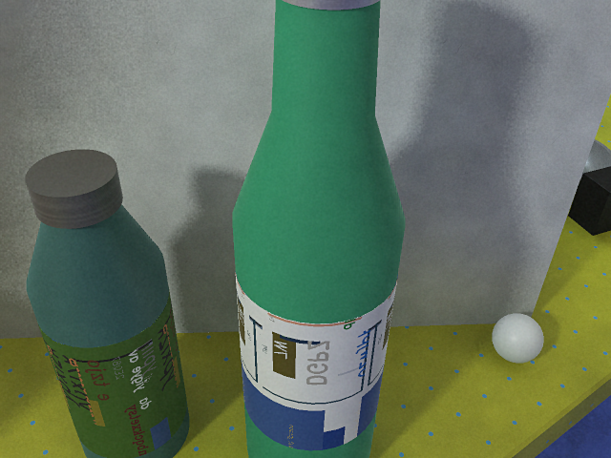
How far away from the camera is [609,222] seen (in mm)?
430

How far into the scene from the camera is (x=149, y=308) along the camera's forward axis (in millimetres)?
233

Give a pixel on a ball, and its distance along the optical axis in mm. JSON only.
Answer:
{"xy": [517, 338], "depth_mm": 325}

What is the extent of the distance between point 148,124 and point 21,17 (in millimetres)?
63

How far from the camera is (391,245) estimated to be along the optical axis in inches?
7.89

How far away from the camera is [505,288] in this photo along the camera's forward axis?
347 mm

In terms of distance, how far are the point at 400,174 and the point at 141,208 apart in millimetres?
125

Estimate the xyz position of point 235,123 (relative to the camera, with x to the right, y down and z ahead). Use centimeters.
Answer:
(-3.1, -4.7, 27.2)

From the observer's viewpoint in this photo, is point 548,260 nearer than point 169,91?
No

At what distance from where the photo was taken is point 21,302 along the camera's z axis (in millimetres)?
331

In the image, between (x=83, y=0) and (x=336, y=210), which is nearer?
(x=336, y=210)

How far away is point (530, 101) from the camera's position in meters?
0.27

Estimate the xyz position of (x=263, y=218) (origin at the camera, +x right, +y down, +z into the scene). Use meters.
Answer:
(-0.013, -0.003, 0.193)

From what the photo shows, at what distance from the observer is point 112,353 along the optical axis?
0.23 meters

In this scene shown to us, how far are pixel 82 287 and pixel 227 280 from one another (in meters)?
0.12

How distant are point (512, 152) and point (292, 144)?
0.15 metres

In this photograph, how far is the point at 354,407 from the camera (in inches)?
9.53

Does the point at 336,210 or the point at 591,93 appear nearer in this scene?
the point at 336,210
